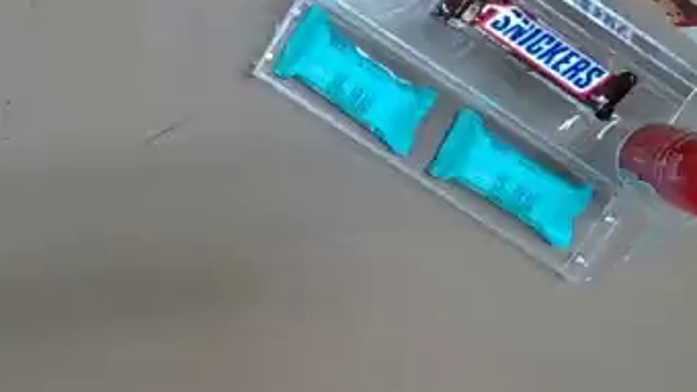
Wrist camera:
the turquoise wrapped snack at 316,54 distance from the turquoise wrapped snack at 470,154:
14.1 centimeters
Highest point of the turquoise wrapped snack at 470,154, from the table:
3.5 centimeters
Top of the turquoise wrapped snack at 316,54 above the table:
3.5 centimeters
